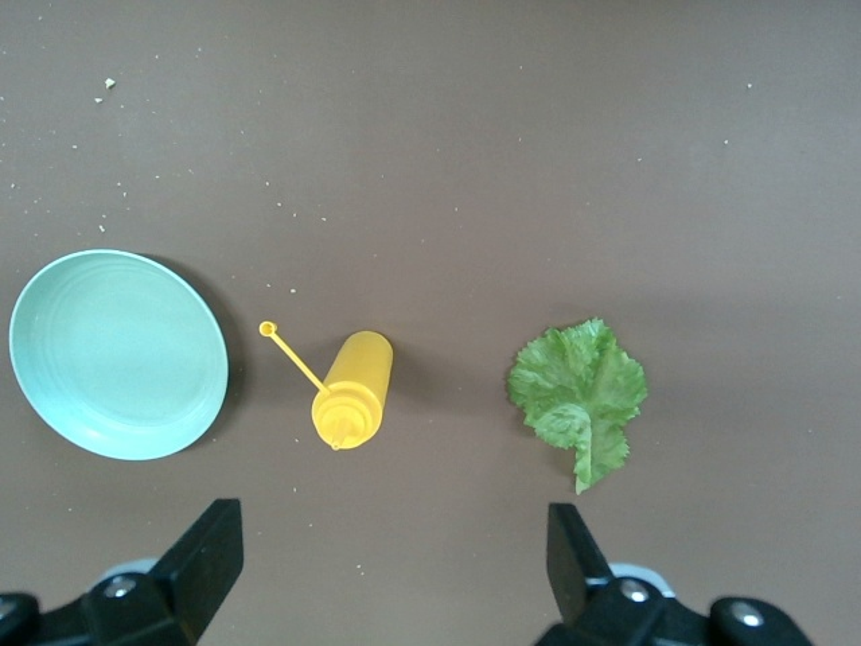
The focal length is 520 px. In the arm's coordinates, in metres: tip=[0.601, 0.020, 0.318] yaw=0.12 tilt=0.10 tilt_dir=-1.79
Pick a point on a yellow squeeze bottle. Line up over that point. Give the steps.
Yellow squeeze bottle: pixel (347, 404)
Spot straight below the gripper: (429, 318)
Offset right in the image ≈ -0.049 m
Offset up in the image ≈ -0.026 m
Image right, in the arm's axes = (cos(yaw), sin(yaw)) = (cos(0.12), sin(0.12)) = (0.993, 0.120)
Image up, in the arm's axes = (-sin(yaw), cos(yaw)) = (-0.120, 0.993)
Move = offset right · image right + offset up · image up = -0.049 · (0.993, 0.120) + (-0.026) · (-0.120, 0.993) = (-0.046, -0.032) m
New position = tip + move = (0.601, 0.020) + (-0.046, -0.032) = (0.555, -0.012) m
Distance to move = √((-0.046)² + (-0.032)²) = 0.056 m
Lined up before moving (within 0.02 m)? 0.056 ≥ 0.02, so no
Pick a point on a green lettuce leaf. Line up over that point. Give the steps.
Green lettuce leaf: pixel (579, 386)
Spot straight below the gripper: (429, 318)
Offset right in the image ≈ 0.137 m
Offset up in the image ≈ -0.064 m
Image right, in the arm's axes = (cos(yaw), sin(yaw)) = (cos(0.12), sin(0.12)) = (0.993, 0.120)
Image up, in the arm's axes = (-sin(yaw), cos(yaw)) = (-0.120, 0.993)
Move = offset right · image right + offset up · image up = 0.137 · (0.993, 0.120) + (-0.064) · (-0.120, 0.993) = (0.144, -0.047) m
New position = tip + move = (0.601, 0.020) + (0.144, -0.047) = (0.745, -0.027) m
Distance to move = √(0.144² + (-0.047)²) = 0.151 m
Lined up before moving (within 0.02 m)? 0.151 ≥ 0.02, so no
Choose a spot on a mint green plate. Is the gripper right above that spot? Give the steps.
Mint green plate: pixel (117, 350)
Spot straight below the gripper: (429, 318)
Offset right in the image ≈ -0.295 m
Offset up in the image ≈ -0.028 m
Image right, in the arm's axes = (cos(yaw), sin(yaw)) = (cos(0.12), sin(0.12)) = (0.993, 0.120)
Image up, in the arm's axes = (-sin(yaw), cos(yaw)) = (-0.120, 0.993)
Move = offset right · image right + offset up · image up = -0.295 · (0.993, 0.120) + (-0.028) · (-0.120, 0.993) = (-0.290, -0.063) m
New position = tip + move = (0.601, 0.020) + (-0.290, -0.063) = (0.311, -0.043) m
Distance to move = √((-0.290)² + (-0.063)²) = 0.297 m
Lined up (within 0.02 m)? 0.297 ≥ 0.02, so no
